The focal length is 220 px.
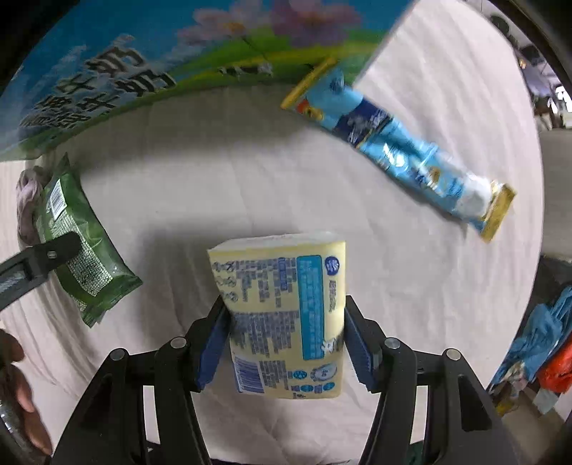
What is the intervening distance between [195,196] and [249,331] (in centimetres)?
14.8

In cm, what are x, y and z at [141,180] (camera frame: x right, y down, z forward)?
(-15.0, -6.7, 19.1)

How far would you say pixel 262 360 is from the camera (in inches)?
3.81

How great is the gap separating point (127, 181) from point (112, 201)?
0.032 metres

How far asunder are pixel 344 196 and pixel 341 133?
5.9 centimetres

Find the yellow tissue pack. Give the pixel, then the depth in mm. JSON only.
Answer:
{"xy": [286, 314], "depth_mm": 91}

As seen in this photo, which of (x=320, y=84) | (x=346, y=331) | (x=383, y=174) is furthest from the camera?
(x=383, y=174)

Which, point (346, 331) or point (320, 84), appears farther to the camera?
point (320, 84)

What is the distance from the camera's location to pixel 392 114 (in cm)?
17.5

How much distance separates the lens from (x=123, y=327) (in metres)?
0.220

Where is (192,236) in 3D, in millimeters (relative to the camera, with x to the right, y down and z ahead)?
(-89, -6, 201)

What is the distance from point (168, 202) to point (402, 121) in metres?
0.250

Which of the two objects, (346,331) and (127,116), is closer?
(346,331)

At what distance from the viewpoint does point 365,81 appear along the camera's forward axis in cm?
17.1

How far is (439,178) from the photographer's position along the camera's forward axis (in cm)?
16.2

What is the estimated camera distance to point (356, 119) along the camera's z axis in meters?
0.160

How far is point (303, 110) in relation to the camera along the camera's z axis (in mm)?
170

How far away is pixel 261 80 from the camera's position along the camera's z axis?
0.547 feet
